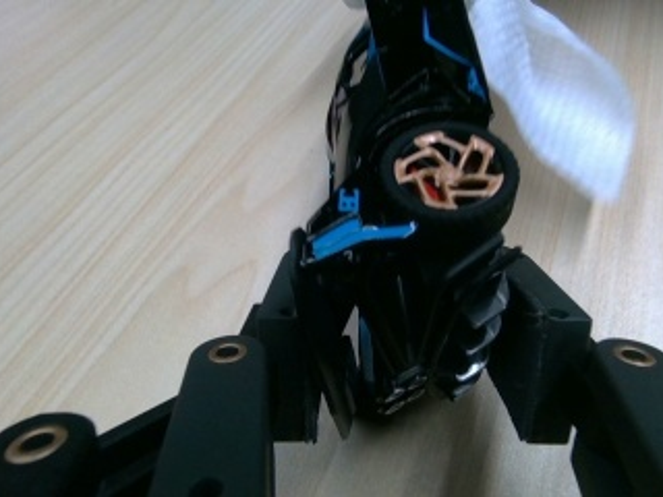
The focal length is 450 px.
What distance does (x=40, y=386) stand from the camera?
0.14 meters

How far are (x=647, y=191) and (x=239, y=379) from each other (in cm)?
14.1

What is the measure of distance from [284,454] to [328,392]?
4.1cm

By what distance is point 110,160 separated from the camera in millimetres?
193

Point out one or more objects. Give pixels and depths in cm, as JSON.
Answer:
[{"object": "wheel", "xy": [450, 172], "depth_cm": 7.5}]

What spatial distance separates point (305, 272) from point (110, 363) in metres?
0.09

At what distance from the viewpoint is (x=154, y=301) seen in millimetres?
146

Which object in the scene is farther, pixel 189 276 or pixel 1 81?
pixel 1 81

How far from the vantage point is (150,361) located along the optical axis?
134 millimetres

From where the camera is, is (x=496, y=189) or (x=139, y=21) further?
(x=139, y=21)

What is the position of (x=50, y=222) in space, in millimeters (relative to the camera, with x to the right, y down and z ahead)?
(-105, -10, 176)

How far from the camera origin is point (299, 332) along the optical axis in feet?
0.24

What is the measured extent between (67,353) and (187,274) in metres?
0.04

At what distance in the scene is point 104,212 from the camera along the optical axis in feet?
0.57

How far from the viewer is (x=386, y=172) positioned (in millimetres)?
75

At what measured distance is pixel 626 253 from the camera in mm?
126

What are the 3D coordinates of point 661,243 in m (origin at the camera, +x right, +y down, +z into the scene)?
(0.098, -0.002, 0.126)

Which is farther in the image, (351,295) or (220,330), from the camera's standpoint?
(220,330)
